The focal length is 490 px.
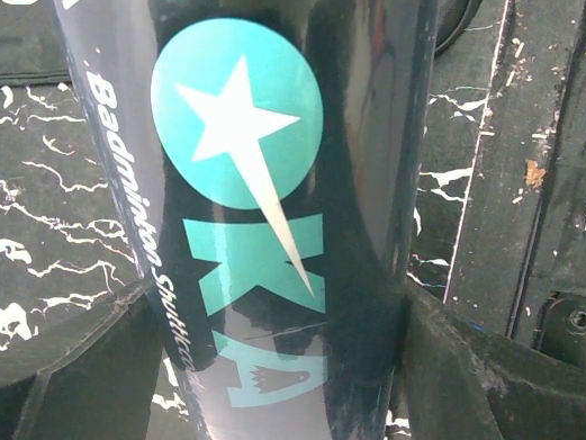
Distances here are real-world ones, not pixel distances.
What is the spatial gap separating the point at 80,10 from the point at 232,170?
30 mm

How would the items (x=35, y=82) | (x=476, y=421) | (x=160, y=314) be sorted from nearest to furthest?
(x=476, y=421)
(x=160, y=314)
(x=35, y=82)

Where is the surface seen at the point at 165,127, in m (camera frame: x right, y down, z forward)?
(-0.019, -0.014, 0.072)

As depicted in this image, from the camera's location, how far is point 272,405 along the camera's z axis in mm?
112

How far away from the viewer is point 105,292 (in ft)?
1.055

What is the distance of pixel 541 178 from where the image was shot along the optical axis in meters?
0.241

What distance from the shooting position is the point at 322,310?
0.311ft

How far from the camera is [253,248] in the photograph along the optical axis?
0.274 ft

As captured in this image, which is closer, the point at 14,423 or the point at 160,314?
the point at 14,423

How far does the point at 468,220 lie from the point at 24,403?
22.3 centimetres

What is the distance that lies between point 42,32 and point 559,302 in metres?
0.342

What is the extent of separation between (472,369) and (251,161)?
5.4 centimetres

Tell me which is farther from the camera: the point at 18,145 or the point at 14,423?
the point at 18,145

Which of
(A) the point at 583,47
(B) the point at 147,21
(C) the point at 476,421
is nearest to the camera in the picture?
(B) the point at 147,21

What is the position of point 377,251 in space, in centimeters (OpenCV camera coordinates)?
(1.6, 0.6, 9.4)

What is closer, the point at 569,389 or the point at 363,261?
the point at 569,389

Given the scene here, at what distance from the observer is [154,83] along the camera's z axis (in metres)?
0.068

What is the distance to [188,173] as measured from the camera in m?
0.076

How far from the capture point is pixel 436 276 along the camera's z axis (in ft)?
0.835

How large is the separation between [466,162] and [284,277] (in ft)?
0.602

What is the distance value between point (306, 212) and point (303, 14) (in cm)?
3.1

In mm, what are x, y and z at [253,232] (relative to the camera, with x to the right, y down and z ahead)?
(-7, 2, 81)

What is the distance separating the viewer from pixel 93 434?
92 millimetres
